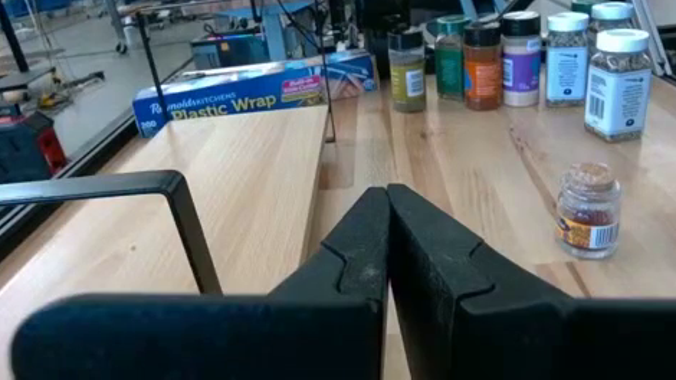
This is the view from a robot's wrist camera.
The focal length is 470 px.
Not the length, the width: how wide is the orange-filled jar seen at (481, 33)? Answer in a sentence.
Answer: The true width of the orange-filled jar seen at (481, 33) is 4.3 cm.
What's the range from the camera to the orange-filled jar seen at (481, 33)? Answer in a sentence.
Answer: The image puts the orange-filled jar seen at (481, 33) at a depth of 55.5 cm.
How distant is the orange-filled jar seen at (481, 33) from the green-lidded jar seen at (449, 55)? Answer in a sentence.
Answer: The distance from the green-lidded jar seen at (449, 55) to the orange-filled jar seen at (481, 33) is 6.2 cm.
What is the real-world size of the orange-filled jar seen at (481, 33) at its longest? Answer in a sentence.
Answer: The length of the orange-filled jar seen at (481, 33) is about 10.8 cm.
